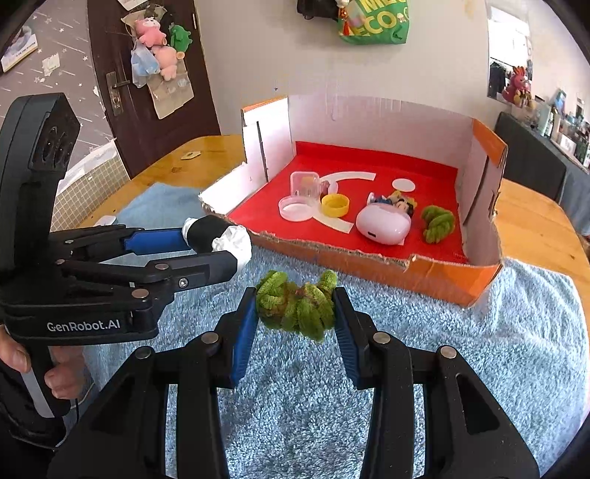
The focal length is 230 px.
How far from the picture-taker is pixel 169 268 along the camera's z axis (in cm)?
9.8

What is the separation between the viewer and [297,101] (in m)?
0.31

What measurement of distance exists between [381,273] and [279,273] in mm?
81

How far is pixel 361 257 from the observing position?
142 mm

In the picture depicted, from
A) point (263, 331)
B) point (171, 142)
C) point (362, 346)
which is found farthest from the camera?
point (171, 142)

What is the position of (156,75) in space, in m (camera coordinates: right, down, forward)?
(-0.822, -0.975, 0.918)

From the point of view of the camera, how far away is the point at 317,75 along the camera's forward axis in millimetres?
1108

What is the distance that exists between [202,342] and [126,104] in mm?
1418

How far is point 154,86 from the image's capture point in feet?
3.12

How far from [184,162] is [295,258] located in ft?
1.37

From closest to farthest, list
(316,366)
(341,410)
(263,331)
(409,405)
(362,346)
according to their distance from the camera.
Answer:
(409,405), (362,346), (341,410), (316,366), (263,331)

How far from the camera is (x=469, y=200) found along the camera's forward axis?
211mm

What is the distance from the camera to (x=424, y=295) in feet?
0.53

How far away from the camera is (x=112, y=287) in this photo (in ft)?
0.22

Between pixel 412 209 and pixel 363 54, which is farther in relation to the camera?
pixel 363 54

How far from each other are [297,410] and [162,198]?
361mm

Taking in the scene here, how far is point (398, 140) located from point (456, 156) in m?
0.09

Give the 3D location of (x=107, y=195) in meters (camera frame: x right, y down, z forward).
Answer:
(-0.954, -0.220, 0.867)

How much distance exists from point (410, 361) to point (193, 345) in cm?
7.6

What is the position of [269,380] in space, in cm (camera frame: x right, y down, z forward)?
(-1.7, 9.6, 13.5)

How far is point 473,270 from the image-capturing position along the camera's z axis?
11.6 cm

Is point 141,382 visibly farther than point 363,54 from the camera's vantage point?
No

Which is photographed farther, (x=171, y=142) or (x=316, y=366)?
(x=171, y=142)
